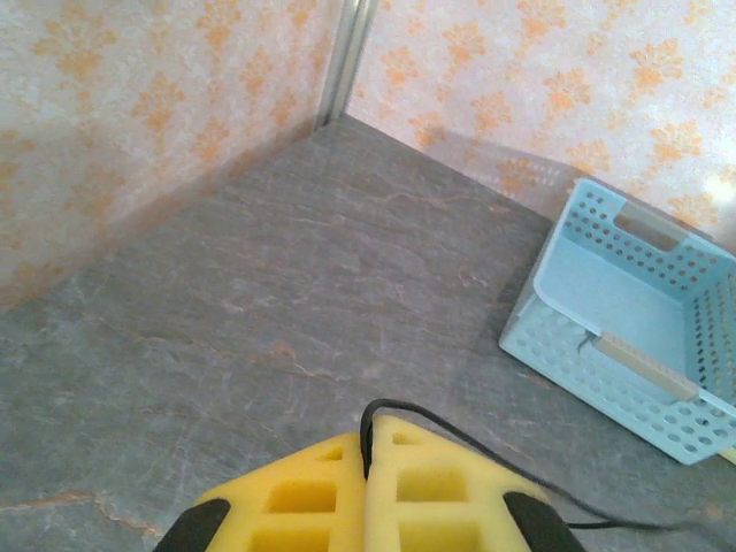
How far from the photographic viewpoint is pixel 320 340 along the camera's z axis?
381 mm

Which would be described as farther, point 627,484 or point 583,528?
point 627,484

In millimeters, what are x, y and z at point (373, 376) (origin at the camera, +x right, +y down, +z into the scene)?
(9, 82, 372)

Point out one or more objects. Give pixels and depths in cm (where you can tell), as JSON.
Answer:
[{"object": "black cable", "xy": [397, 405]}, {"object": "blue basket", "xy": [575, 357], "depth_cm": 38.7}]

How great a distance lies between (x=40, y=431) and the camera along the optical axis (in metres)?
0.273

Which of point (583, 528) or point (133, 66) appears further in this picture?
point (133, 66)

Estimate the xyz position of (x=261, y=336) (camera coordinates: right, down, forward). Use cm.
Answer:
(-8.2, 4.8, 36.7)

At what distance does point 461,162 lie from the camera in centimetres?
66.7

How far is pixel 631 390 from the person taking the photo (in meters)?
0.375

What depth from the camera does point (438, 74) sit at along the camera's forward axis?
61.5 centimetres

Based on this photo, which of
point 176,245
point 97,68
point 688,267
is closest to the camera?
point 97,68

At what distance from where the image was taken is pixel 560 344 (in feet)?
1.277

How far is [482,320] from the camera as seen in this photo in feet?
1.497

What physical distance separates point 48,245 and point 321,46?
0.409m

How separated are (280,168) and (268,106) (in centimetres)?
8.1

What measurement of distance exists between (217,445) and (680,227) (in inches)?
22.69

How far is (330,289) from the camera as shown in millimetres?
428

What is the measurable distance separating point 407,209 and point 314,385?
11.16 inches
